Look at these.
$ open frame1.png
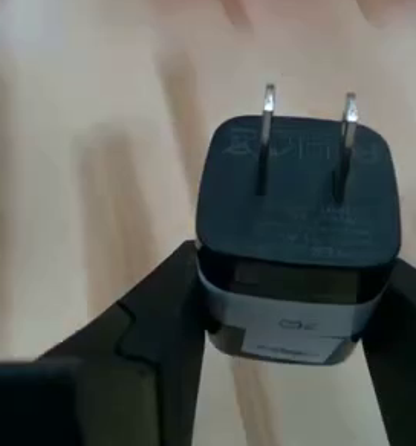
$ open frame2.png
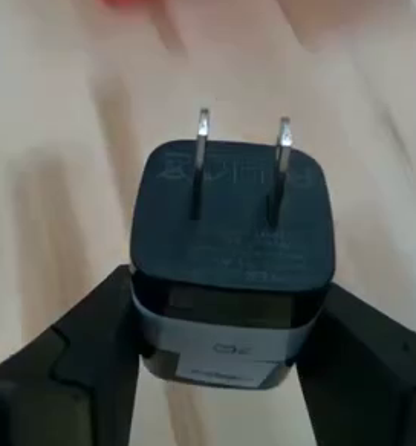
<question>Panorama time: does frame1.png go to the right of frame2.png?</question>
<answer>No.</answer>
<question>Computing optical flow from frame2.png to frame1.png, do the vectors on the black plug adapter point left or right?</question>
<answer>Right.</answer>
